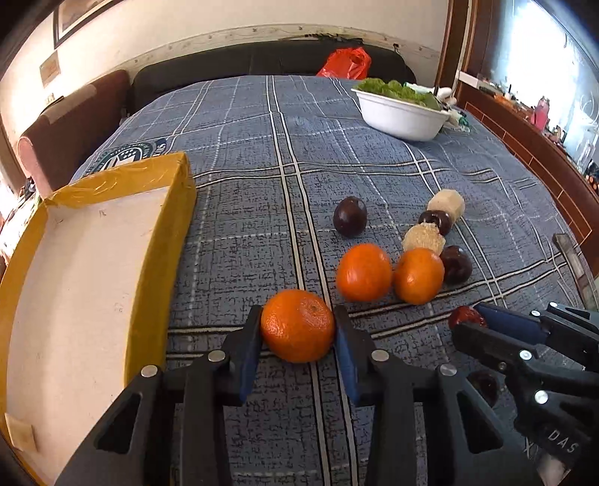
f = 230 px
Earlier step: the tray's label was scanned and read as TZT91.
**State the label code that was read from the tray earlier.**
TZT91

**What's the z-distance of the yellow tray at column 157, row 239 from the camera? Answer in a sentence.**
The yellow tray at column 157, row 239 appears at a camera distance of 116 mm.

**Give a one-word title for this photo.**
Fruit

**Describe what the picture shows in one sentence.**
A black gripper closes around a small orange fruit on a blue-grey checked tablecloth, with more fruit, a yellow-edged tray and a white bowl of greens nearby.

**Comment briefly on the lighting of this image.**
Indoor light, bright at upper right

